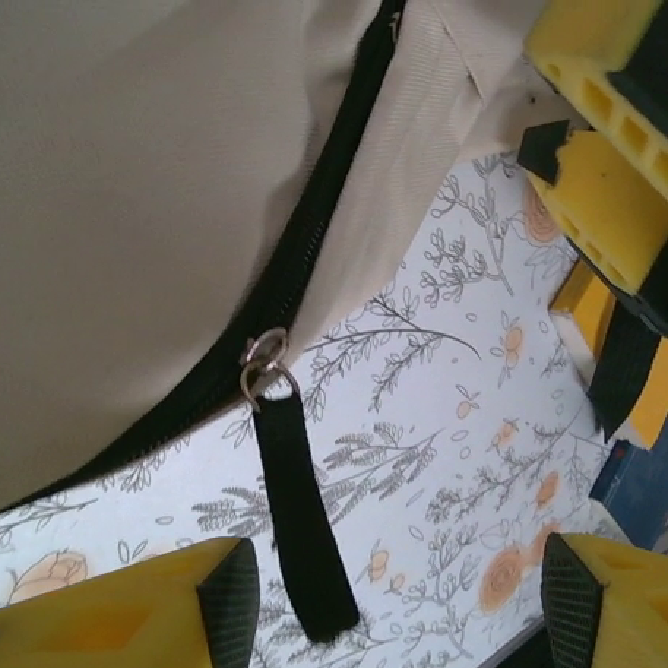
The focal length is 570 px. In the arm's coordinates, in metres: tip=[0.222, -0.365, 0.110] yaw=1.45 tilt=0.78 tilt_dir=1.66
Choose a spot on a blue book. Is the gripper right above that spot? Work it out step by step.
Blue book: at (639, 483)
Going straight down, the gripper lands at: (172, 411)
Gap right in the image ≈ 0.304 m
Gap up in the image ≈ -0.146 m
Image right, in the arm's axes = (cos(yaw), sin(yaw)) = (cos(1.45), sin(1.45)) = (0.121, 0.993)
Image up, in the arm's axes = (-sin(yaw), cos(yaw)) = (-0.993, 0.121)
Move = gap right * image right + gap up * image up = 0.304 * (0.121, 0.993) + (-0.146) * (-0.993, 0.121) = (0.182, 0.284) m
Target = tip + move = (0.222, -0.365) + (0.182, 0.284) = (0.404, -0.081) m
Length of the move = sqrt(0.182^2 + 0.284^2) = 0.337 m
Lined up (within 0.02 m)? 0.337 >= 0.02, so no
